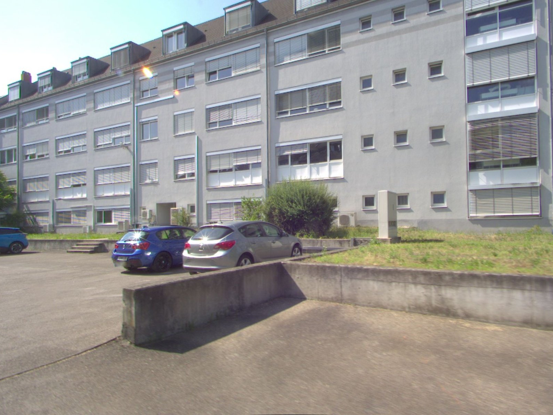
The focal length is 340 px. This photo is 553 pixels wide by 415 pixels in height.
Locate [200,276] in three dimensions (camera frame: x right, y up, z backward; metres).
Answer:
(-2.07, -1.82, -9.33)

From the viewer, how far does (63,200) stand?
3029cm

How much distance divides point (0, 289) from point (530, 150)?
764 inches

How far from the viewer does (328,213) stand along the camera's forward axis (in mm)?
14275

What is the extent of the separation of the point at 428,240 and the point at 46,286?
11314 millimetres

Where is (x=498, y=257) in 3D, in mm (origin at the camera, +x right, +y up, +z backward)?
(4668, -1007, -6919)

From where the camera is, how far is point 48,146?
104ft

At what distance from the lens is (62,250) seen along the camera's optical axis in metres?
20.8

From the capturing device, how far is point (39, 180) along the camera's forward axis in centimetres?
3226

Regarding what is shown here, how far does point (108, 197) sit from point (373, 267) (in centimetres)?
2655

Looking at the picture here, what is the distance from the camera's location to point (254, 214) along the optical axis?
18441 millimetres

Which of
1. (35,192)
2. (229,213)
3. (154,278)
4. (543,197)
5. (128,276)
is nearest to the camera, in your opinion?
(154,278)

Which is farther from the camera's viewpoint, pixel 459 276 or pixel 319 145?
pixel 319 145

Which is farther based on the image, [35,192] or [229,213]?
[35,192]

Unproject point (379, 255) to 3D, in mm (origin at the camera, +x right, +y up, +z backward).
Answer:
(2426, -1072, -7846)

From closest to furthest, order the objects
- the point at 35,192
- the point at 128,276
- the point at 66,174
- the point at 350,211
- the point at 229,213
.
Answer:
the point at 128,276 → the point at 350,211 → the point at 229,213 → the point at 66,174 → the point at 35,192

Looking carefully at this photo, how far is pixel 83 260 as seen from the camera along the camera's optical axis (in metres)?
14.6

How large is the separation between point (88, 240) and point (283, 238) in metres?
14.6

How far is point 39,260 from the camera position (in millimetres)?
15339

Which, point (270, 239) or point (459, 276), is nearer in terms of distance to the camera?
point (459, 276)

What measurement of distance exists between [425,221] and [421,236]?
14.1 feet

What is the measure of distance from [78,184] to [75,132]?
523cm

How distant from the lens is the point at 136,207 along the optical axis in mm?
25904
